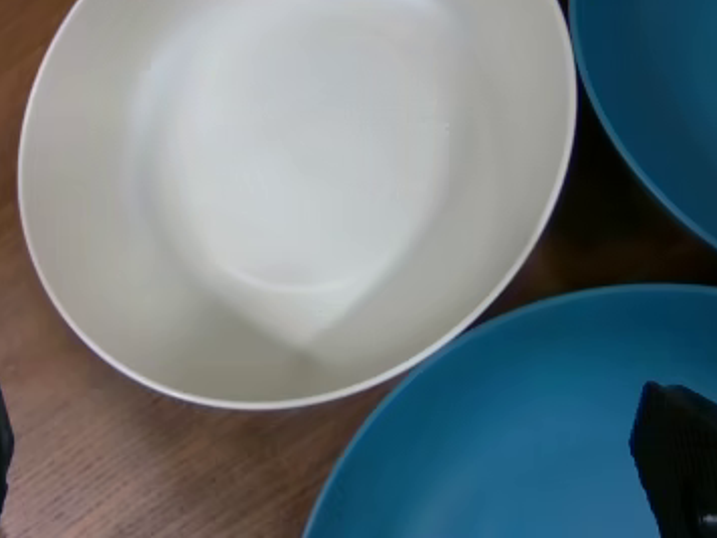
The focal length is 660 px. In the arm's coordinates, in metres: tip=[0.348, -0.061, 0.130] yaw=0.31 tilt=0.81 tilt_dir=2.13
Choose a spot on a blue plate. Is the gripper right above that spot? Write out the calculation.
Blue plate: at (490, 454)
Going straight down, the gripper lands at: (427, 413)
Gap right in the picture ≈ 0.017 m
Gap up in the picture ≈ -0.013 m
Picture right, in the arm's axes = (cos(yaw), sin(yaw)) = (cos(0.31), sin(0.31)) = (0.952, 0.305)
Picture up, in the arm's axes = (-sin(yaw), cos(yaw)) = (-0.305, 0.952)
Move = gap right · picture right + gap up · picture up = 0.017 · (0.952, 0.305) + (-0.013) · (-0.305, 0.952) = (0.020, -0.007) m
Target = tip + move = (0.348, -0.061) + (0.020, -0.007) = (0.368, -0.068) m
Length of the move = √(0.020² + (-0.007)²) = 0.021 m
Lined up (within 0.02 m)? 0.021 ≥ 0.02, so no
